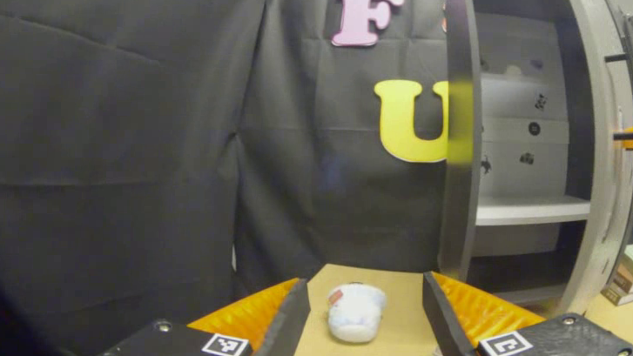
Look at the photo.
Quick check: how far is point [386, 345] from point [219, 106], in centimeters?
30.2 centimeters

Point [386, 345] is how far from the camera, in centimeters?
17.0 centimeters

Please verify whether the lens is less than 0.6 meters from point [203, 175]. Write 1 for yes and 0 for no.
1

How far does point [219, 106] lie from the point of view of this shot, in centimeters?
28.9 centimeters

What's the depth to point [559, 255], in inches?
7.3 inches

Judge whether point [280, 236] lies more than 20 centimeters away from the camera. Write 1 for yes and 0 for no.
1

